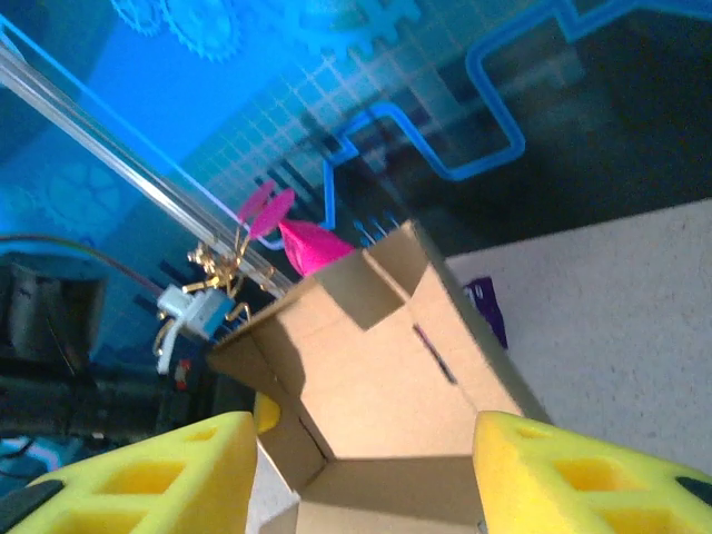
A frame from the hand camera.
fingertips to the box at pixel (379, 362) along approach axis: 6.4 inches.
lateral move to align with the box: Right by 0.5 inches.
